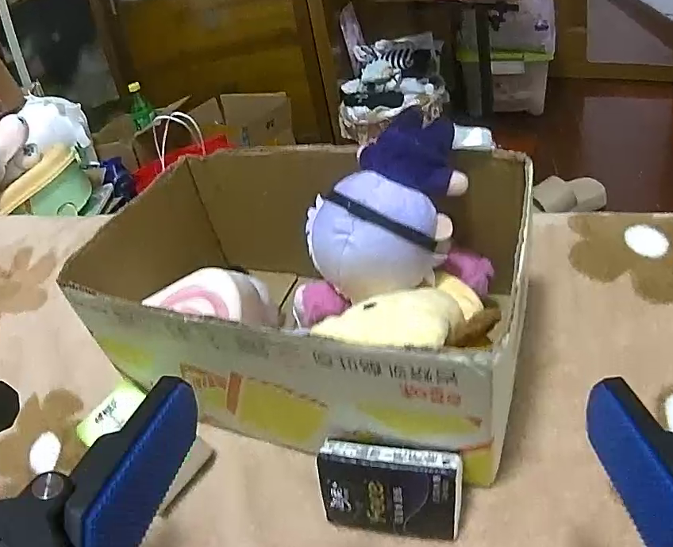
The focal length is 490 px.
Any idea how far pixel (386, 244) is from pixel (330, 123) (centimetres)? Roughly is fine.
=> 118
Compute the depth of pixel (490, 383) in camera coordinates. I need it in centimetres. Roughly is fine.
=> 16
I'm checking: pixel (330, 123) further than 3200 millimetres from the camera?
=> no
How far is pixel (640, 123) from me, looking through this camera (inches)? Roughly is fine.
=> 52
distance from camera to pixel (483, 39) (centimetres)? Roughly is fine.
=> 106
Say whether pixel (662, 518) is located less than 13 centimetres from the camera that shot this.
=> yes
